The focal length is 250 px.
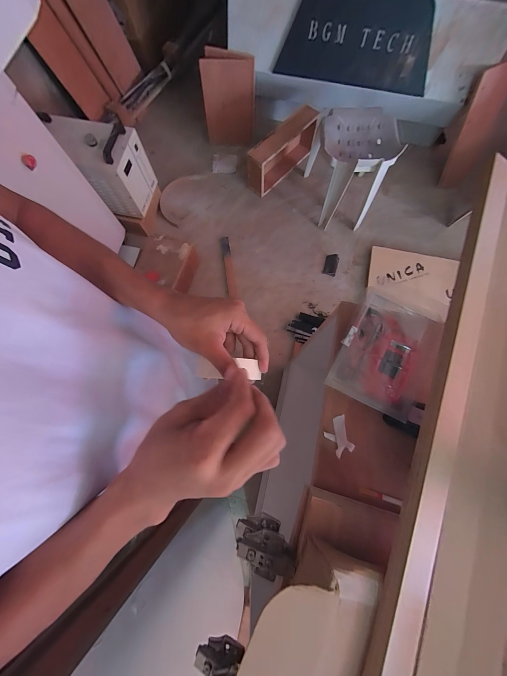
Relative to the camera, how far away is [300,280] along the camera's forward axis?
60.47 inches

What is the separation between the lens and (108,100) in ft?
5.592

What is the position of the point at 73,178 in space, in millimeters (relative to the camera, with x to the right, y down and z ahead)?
(-735, -650, 1013)

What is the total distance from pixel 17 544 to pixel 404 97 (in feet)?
7.595

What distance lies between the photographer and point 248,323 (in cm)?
28.7

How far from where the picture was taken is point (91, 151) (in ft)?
3.972

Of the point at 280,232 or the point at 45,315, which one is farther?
the point at 280,232

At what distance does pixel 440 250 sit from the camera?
1596mm

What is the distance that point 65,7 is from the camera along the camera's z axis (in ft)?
4.729

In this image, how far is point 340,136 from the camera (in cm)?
131.8

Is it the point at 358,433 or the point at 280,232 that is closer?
the point at 358,433

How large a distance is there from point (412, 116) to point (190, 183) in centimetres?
150.0

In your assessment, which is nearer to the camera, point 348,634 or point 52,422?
point 52,422

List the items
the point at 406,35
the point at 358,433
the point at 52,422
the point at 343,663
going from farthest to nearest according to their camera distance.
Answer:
the point at 406,35 > the point at 358,433 > the point at 343,663 > the point at 52,422

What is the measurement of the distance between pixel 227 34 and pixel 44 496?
2378 mm

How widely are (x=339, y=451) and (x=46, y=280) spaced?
421mm

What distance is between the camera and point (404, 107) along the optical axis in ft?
5.026

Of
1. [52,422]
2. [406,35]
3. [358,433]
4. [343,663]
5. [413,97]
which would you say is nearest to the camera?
[52,422]

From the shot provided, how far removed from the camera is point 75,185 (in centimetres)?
101.5

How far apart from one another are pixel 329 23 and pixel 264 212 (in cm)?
93.0

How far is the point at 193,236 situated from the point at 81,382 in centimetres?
157.6

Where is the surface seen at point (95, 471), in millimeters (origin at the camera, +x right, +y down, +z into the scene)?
(-152, 129, 239)

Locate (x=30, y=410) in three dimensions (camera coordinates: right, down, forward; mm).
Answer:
(-158, 51, 176)
